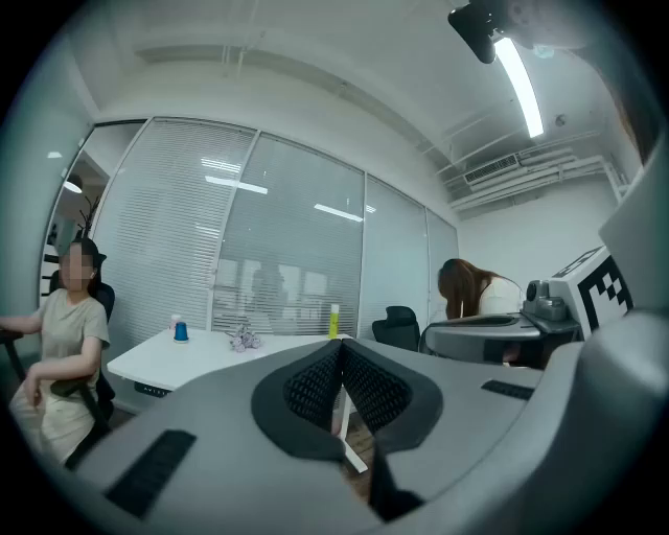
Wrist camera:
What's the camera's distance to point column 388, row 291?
~144.3 centimeters
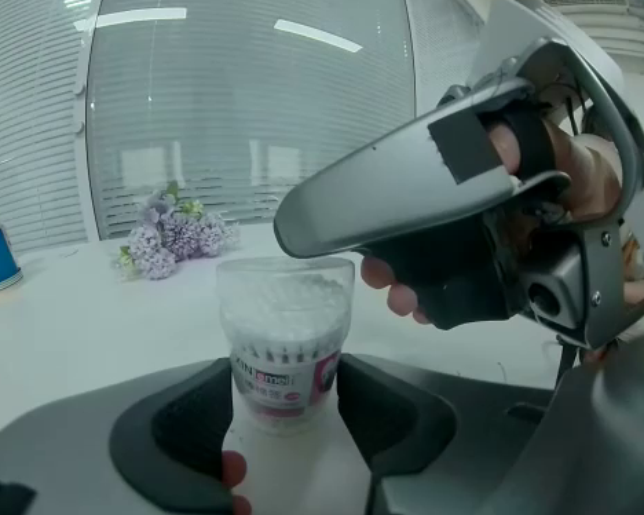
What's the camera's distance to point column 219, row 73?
~36.5 centimeters
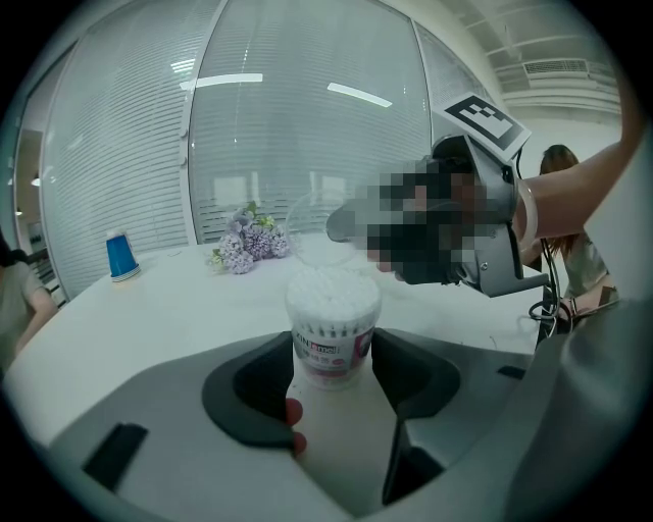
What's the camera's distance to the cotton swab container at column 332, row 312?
~7.2 centimeters
